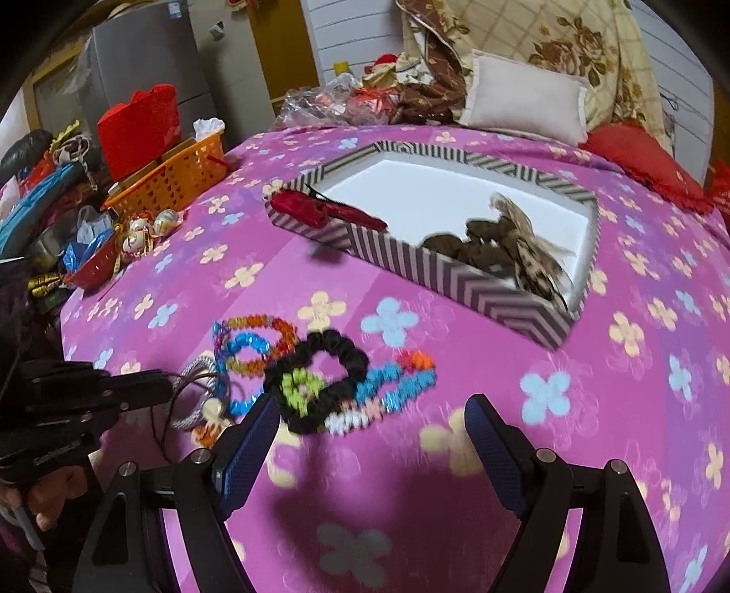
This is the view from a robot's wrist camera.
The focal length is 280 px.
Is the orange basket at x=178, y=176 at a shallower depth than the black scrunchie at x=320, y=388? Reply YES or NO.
NO
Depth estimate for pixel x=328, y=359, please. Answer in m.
approx. 0.184 meters
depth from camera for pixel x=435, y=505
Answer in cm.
approx. 11.7 centimeters
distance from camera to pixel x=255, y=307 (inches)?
approx. 9.0 inches
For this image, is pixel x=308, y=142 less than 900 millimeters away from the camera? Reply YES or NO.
YES
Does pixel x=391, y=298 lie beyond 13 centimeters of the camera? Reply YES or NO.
YES
